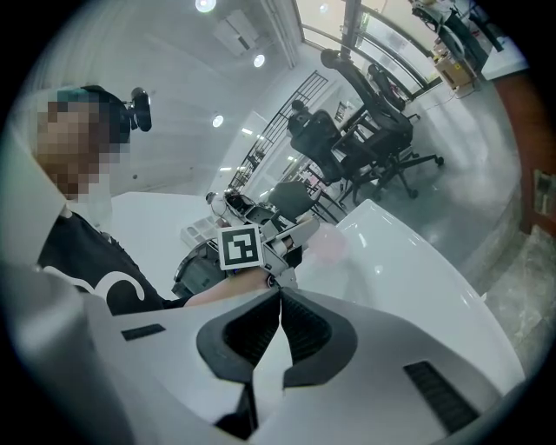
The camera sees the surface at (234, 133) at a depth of 549.3 cm.
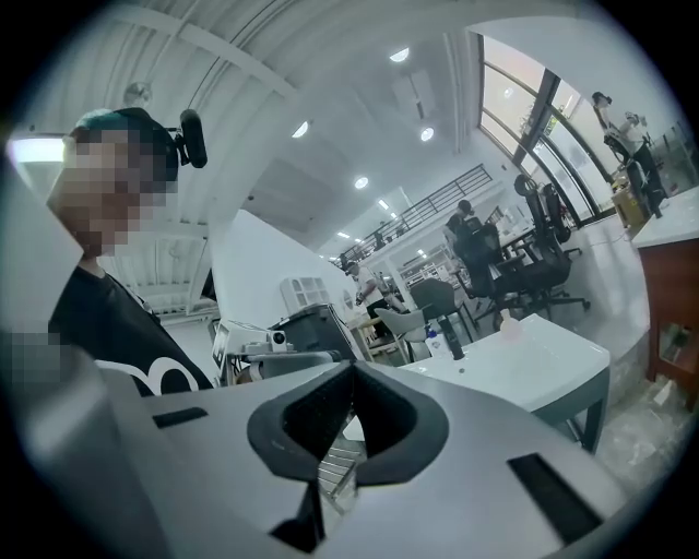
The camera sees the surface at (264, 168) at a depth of 130.1 cm.
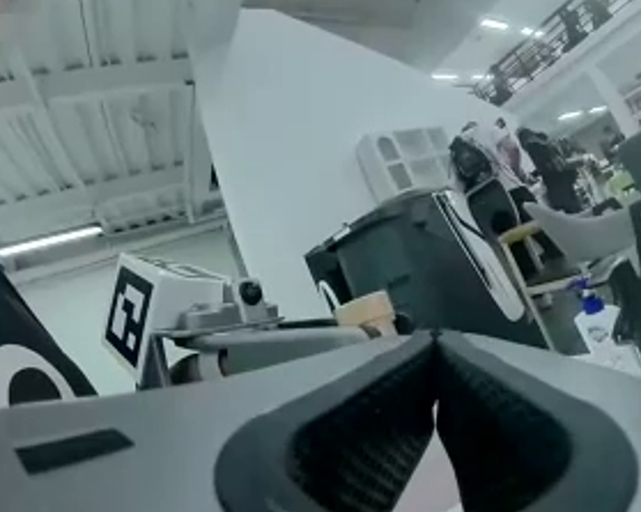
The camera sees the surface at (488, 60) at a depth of 594.3 cm.
